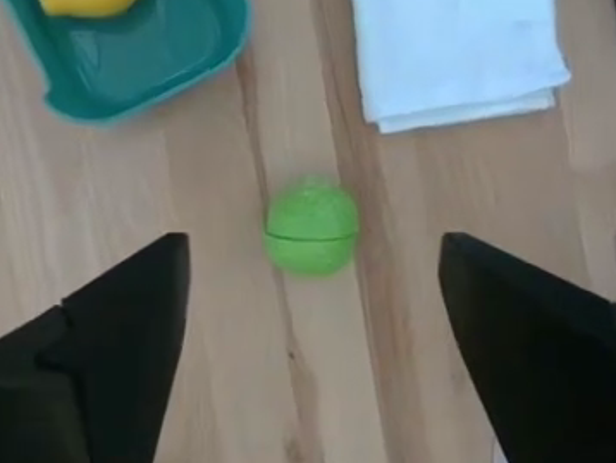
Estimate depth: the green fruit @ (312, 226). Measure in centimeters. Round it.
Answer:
That's 28 cm.
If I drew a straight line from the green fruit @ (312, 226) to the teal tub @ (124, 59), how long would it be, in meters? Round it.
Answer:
It comes to 0.14 m.
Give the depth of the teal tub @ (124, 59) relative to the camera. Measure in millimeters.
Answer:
Looks like 303 mm.
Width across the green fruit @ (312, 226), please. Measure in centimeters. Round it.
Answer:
roughly 5 cm
